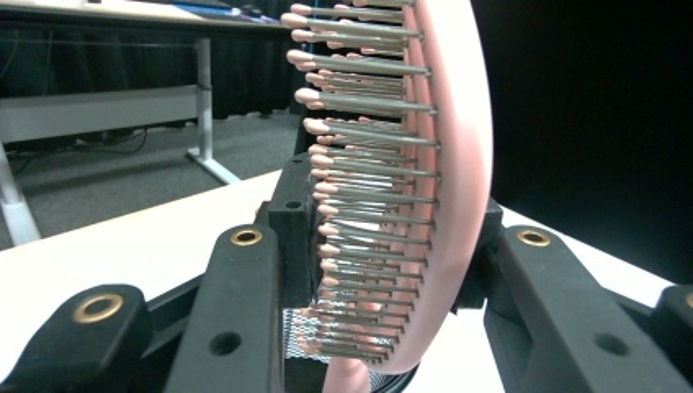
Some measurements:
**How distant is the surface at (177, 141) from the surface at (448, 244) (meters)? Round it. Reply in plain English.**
About 2.2 metres, straight-line.

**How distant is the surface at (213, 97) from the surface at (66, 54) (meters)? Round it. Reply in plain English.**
About 0.8 metres, straight-line.

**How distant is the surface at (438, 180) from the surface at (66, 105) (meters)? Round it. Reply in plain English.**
About 1.7 metres, straight-line.

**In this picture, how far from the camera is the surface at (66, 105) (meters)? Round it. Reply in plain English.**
I'd estimate 1.3 metres.

